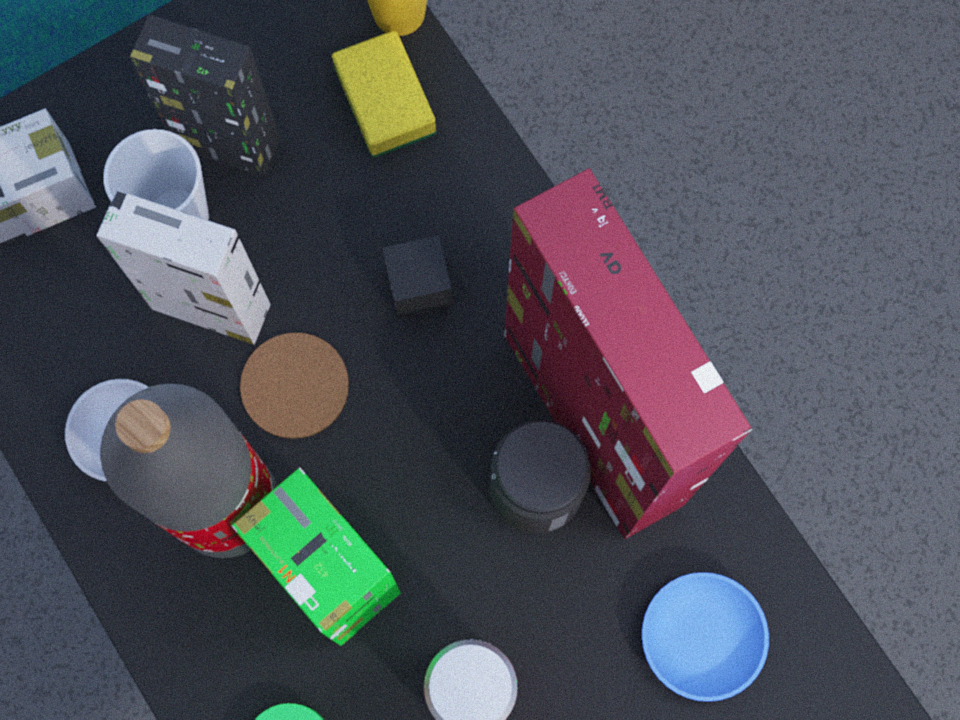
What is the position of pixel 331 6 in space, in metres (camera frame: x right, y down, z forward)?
(-0.132, -0.315, 1.296)

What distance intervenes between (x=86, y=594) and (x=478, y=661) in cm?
34.1

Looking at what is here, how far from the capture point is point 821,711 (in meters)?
1.144

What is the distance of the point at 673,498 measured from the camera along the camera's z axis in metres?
1.059

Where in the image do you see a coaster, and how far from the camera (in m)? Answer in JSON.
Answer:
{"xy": [294, 385], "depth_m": 1.205}

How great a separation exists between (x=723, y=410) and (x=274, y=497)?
0.332m

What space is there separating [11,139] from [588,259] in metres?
0.536

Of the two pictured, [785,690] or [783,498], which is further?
[783,498]

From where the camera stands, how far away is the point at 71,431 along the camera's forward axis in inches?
46.60

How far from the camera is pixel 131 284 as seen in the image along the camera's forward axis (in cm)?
123.1

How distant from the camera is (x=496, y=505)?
1156 millimetres

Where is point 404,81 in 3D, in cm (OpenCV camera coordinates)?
(-6.4, -23.8, 124.5)

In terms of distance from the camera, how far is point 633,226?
6.825ft

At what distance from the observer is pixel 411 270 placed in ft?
3.888

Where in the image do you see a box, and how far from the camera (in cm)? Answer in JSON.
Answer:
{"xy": [317, 557], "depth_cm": 101.9}

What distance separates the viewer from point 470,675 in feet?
3.382

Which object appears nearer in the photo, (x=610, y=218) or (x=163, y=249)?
(x=610, y=218)

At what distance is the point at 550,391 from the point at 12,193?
461 mm
